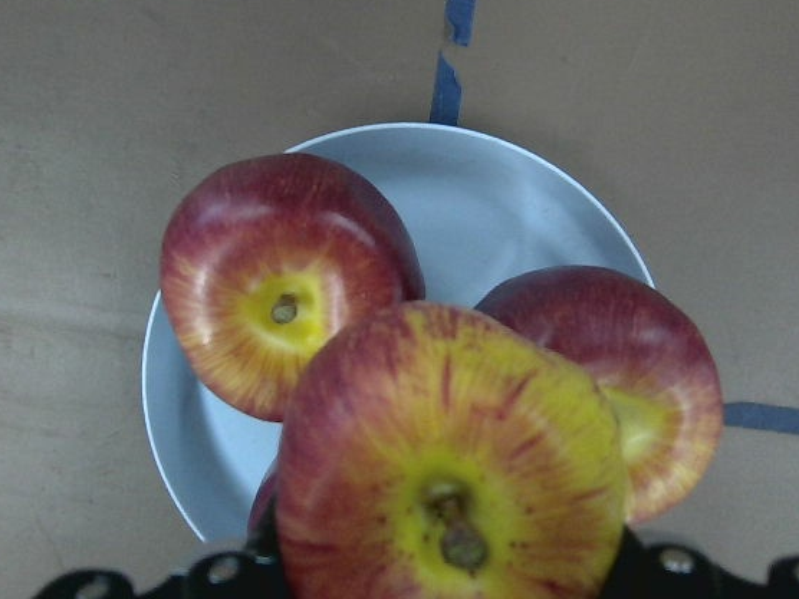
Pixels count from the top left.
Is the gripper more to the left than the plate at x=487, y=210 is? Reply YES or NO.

YES

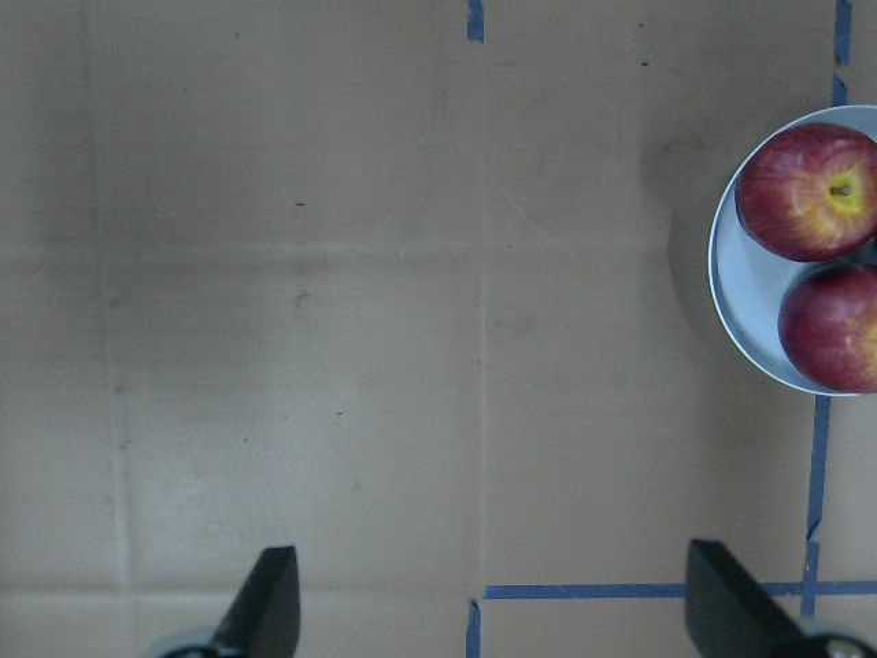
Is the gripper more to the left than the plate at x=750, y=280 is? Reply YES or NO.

YES

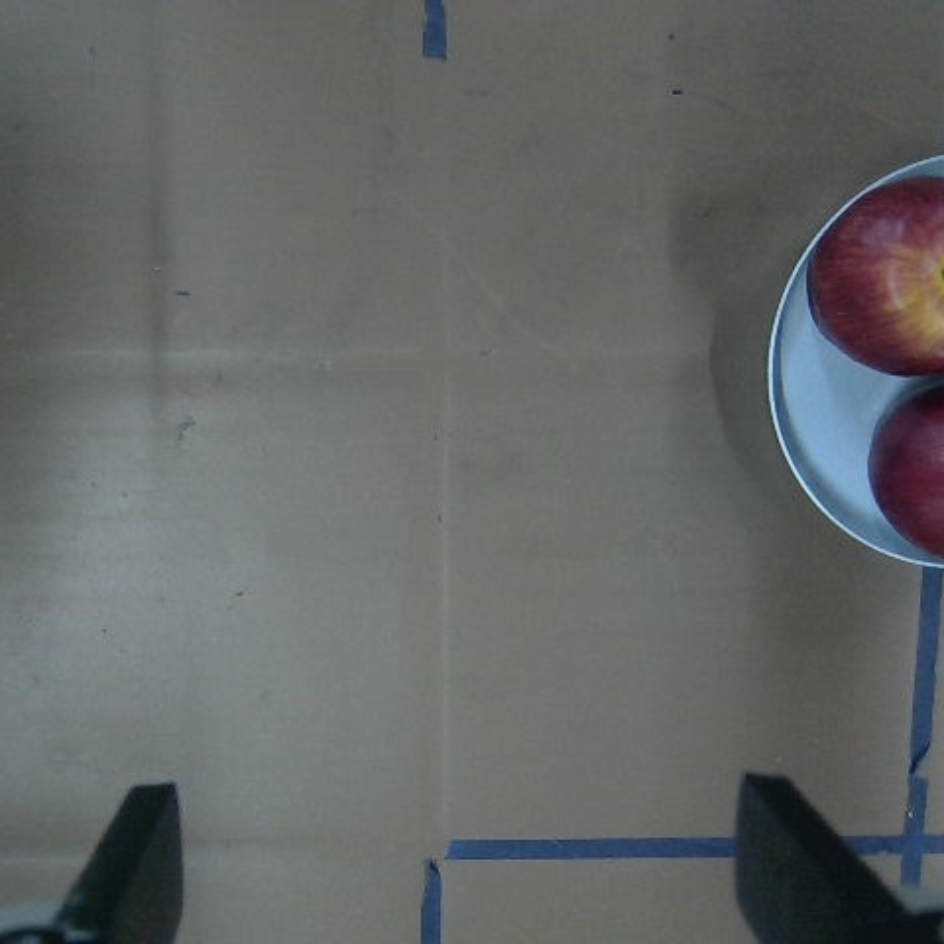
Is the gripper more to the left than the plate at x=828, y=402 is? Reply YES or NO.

YES

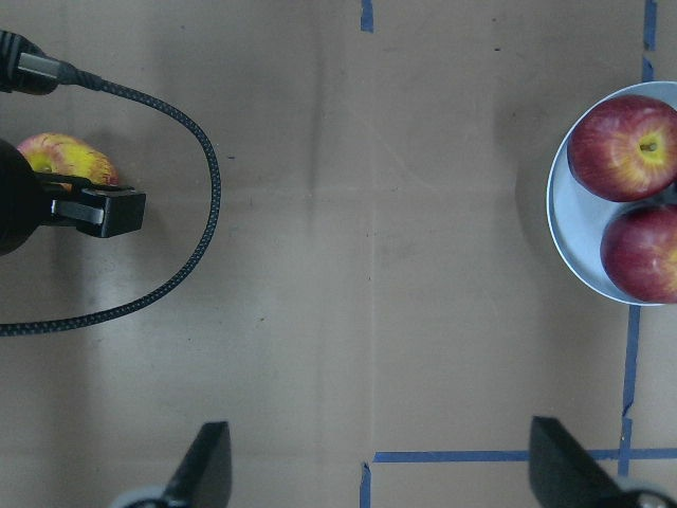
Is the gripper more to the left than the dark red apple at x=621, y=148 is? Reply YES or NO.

YES

